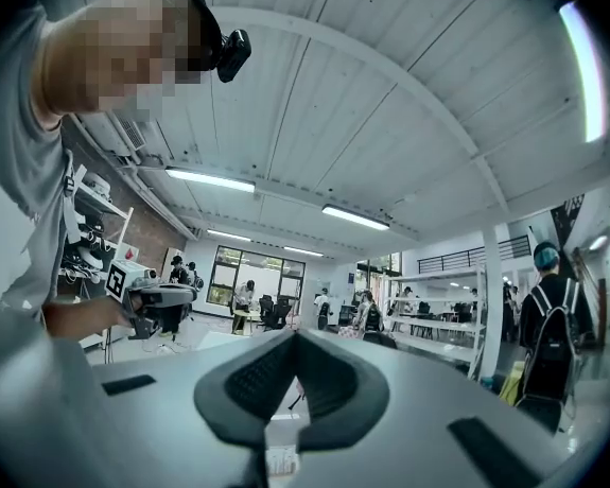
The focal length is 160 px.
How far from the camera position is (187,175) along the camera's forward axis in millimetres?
1639

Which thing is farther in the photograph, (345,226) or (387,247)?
(387,247)

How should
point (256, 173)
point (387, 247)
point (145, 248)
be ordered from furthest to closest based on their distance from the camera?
point (387, 247) > point (145, 248) > point (256, 173)

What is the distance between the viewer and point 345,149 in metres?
1.621

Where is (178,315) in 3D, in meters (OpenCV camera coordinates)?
(-0.263, 0.148, 0.262)

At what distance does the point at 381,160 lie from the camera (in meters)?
1.677

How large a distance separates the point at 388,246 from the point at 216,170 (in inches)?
162.46

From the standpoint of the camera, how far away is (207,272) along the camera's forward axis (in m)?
4.262

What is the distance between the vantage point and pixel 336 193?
2413 mm

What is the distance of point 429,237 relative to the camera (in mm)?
2984

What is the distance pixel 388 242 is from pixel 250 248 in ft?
12.414

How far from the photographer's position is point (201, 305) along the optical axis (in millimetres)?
4111

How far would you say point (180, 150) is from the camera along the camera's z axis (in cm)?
166.9

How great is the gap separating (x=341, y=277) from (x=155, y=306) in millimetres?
4798

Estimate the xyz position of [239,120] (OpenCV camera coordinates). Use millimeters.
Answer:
(-650, -1273, 1355)

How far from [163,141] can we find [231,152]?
3.174 feet

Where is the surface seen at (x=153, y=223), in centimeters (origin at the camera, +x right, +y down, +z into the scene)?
(-353.2, -53.9, 288.5)

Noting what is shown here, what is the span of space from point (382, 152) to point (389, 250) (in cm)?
298.5

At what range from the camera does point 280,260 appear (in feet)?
15.312

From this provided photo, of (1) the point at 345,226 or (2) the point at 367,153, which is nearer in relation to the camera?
(2) the point at 367,153

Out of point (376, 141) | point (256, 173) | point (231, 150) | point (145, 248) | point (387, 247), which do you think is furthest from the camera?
point (387, 247)

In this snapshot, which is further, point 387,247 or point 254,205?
point 387,247

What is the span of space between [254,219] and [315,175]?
7.017ft
